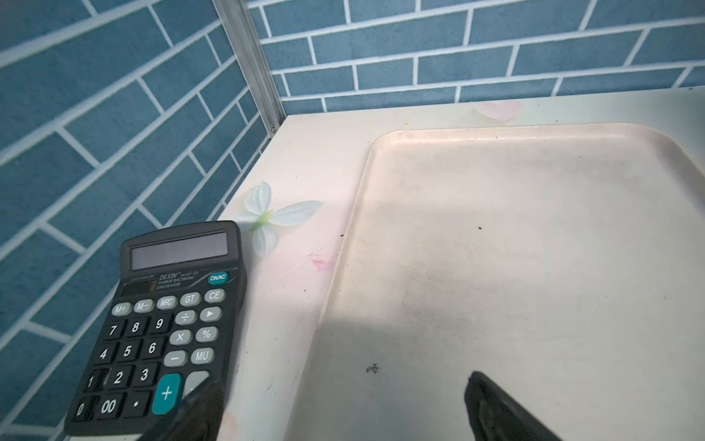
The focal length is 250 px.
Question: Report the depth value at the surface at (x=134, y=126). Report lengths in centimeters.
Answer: 25.7

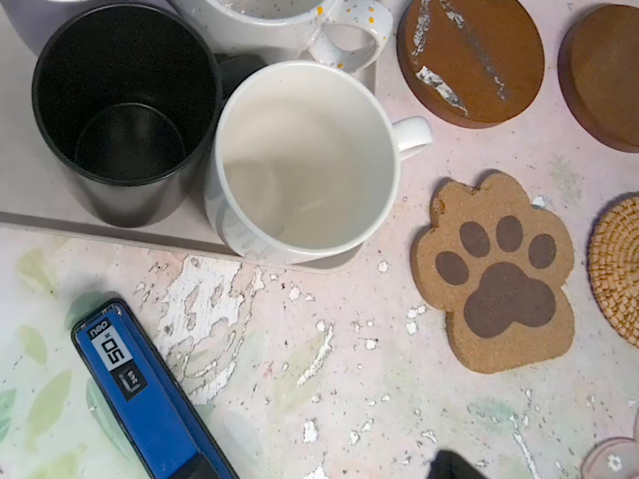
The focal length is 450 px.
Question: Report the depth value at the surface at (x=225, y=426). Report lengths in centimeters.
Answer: 27.2

